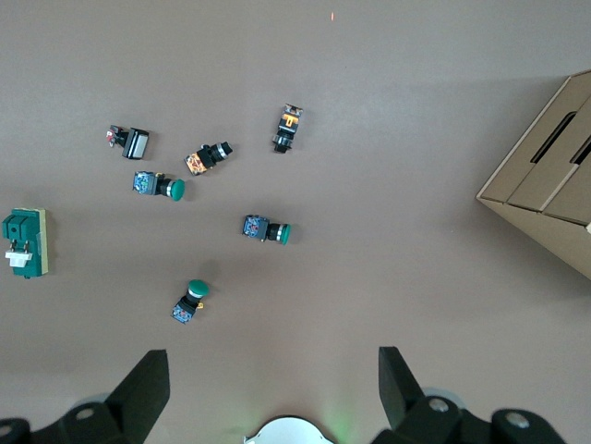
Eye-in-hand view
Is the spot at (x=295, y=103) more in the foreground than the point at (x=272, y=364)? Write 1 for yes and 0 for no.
1
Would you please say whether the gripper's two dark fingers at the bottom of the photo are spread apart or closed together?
Spread apart
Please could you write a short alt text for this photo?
Small electrical parts scattered on a grey surface
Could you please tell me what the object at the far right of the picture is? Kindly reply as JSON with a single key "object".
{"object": "cardboard box"}
